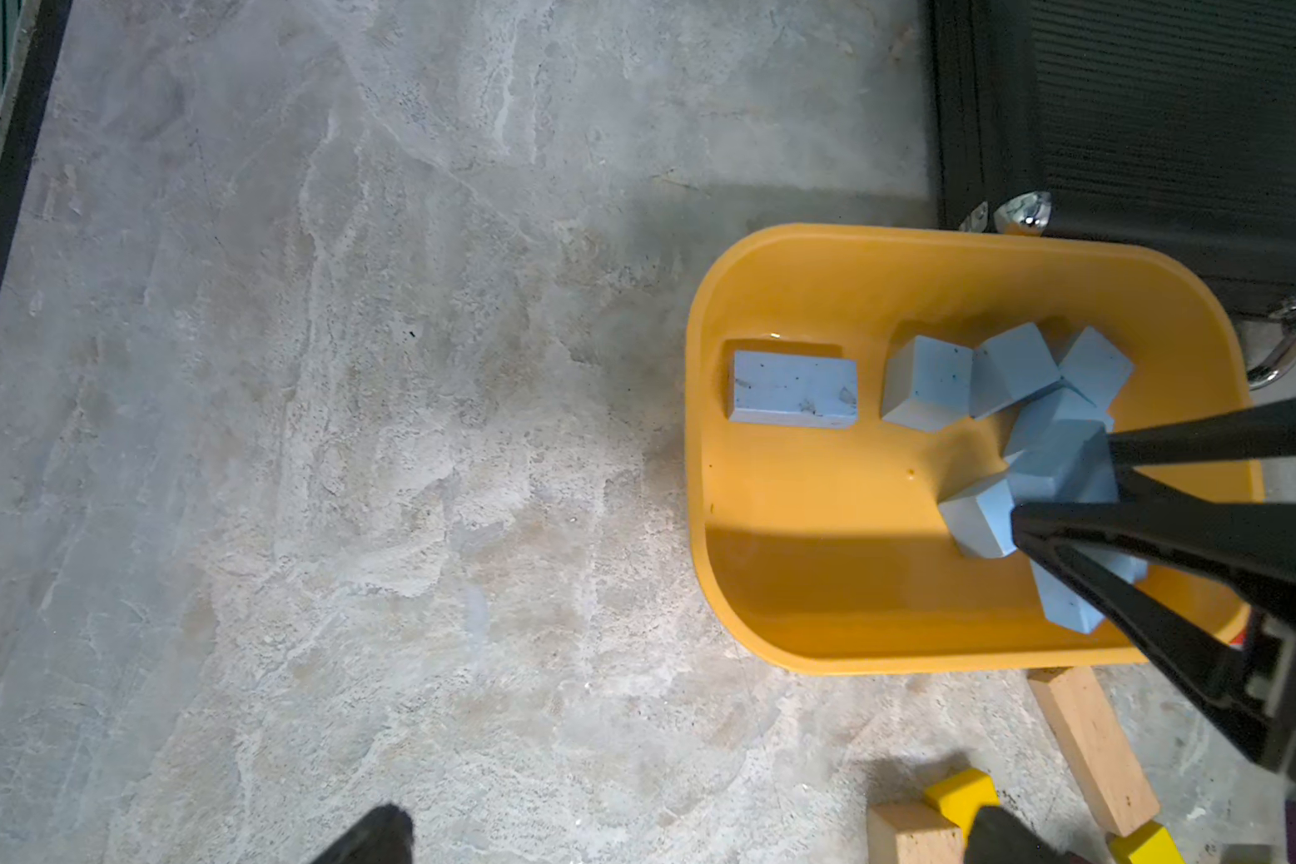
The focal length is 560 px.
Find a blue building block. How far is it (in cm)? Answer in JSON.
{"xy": [1015, 368], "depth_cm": 26.6}
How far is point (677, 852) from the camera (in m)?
0.250
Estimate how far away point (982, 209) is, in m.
0.257
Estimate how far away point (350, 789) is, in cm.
23.6
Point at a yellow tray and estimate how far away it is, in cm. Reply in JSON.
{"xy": [843, 587], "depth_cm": 27.1}
